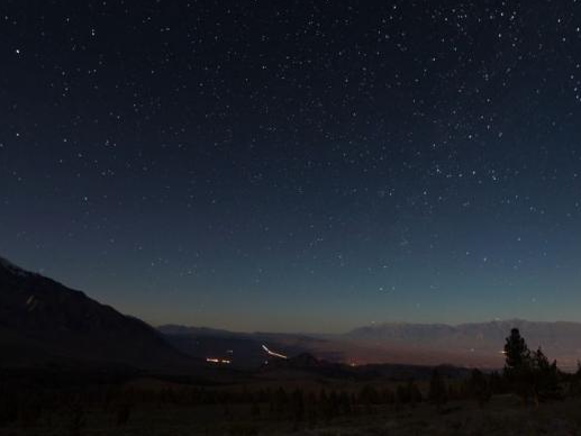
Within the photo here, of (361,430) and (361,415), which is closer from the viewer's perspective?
(361,430)

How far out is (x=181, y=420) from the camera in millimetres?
77489

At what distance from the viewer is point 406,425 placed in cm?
2709

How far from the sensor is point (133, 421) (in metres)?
76.5

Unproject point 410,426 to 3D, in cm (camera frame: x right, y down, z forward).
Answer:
(746, 1282, 2535)

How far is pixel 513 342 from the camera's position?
48.2m

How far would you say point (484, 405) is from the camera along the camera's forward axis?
54.7 meters

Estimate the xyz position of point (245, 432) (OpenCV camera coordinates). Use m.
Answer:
(-3.80, 18.59, 36.64)

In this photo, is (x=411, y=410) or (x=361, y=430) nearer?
(x=361, y=430)

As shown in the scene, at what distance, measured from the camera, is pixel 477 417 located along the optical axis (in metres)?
24.5

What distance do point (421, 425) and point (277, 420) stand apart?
194 ft

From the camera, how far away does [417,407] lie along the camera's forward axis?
78.2 meters

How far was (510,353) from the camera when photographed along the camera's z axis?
159 ft

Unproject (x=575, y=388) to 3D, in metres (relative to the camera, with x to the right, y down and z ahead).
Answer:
(33.48, 19.89, 47.06)

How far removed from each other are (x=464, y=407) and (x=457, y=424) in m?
42.6

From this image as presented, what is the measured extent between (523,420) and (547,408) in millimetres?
10032

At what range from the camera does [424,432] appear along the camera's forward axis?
20.6 metres

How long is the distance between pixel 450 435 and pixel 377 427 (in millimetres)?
8448

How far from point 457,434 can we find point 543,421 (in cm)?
382

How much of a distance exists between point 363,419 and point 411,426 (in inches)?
1355
